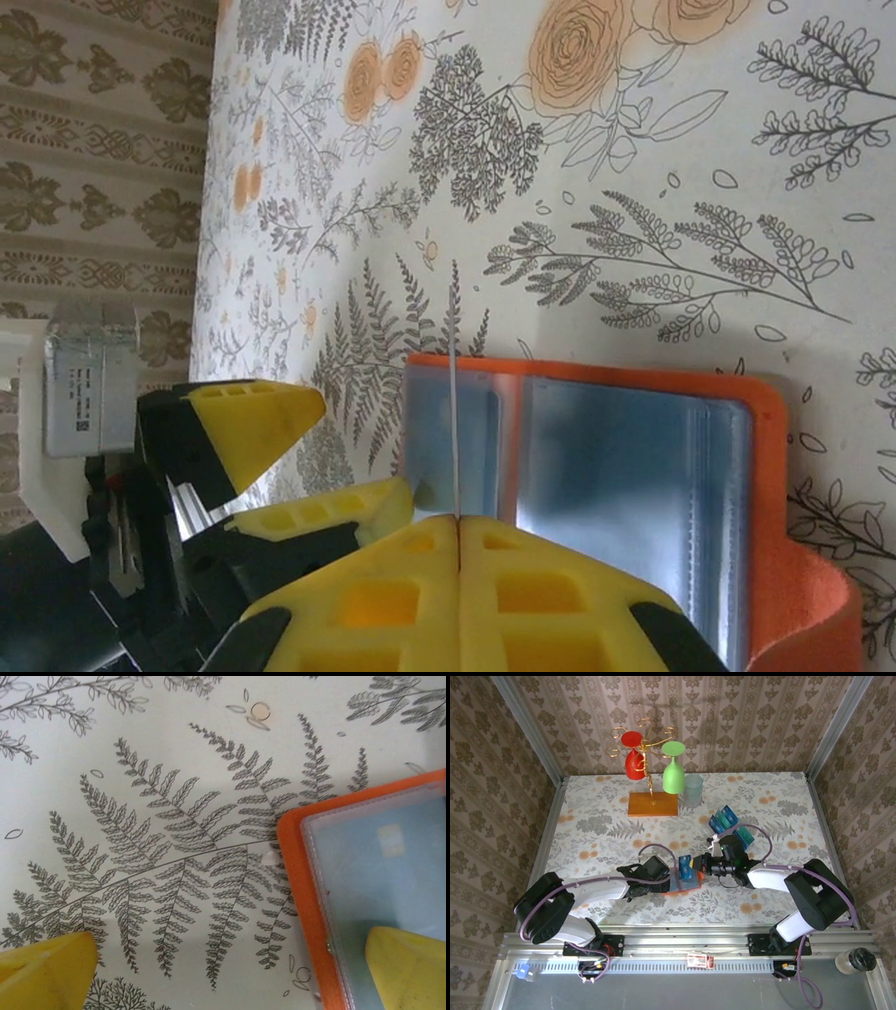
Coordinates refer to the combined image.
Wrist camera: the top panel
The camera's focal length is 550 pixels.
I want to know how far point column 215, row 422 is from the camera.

10.1 in

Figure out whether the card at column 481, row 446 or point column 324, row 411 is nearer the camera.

The card at column 481, row 446

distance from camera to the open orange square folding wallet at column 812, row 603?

3.9 in

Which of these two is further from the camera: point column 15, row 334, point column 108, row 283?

Point column 108, row 283

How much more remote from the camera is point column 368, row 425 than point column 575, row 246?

3.9 in

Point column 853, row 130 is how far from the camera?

4.1 in

